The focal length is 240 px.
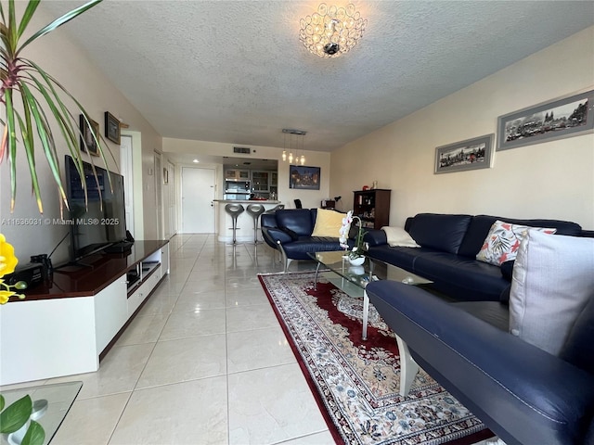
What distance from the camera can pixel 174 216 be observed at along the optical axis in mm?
6480

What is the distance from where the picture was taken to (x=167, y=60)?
2400 millimetres

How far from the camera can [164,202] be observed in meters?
5.46

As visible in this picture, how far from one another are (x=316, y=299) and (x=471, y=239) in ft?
5.73

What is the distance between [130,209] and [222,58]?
266cm

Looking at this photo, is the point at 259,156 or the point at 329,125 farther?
the point at 259,156

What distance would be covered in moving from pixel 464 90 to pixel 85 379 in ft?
14.2

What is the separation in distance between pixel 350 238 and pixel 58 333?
3.03 m

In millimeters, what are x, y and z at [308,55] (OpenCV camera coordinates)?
(112, -1613, 2291)

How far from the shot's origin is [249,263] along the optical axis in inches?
147

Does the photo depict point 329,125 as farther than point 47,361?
Yes

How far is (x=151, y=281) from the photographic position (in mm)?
2301

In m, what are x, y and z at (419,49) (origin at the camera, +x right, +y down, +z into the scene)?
(1.11, -1.57, 2.16)

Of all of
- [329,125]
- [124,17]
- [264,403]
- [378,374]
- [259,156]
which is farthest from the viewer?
[259,156]

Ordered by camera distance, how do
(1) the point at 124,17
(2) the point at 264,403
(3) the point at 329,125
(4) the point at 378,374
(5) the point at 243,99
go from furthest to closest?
(3) the point at 329,125, (5) the point at 243,99, (1) the point at 124,17, (4) the point at 378,374, (2) the point at 264,403

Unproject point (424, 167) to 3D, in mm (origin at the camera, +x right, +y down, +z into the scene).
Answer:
(1887, -817, 3520)

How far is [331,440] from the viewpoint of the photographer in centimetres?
98

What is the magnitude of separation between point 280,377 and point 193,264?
8.81ft

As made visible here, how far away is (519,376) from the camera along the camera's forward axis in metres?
0.51

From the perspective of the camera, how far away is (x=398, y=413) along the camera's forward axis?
3.62ft

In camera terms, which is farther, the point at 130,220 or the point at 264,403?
the point at 130,220

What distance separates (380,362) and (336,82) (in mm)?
2833

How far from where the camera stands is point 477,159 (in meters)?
2.77
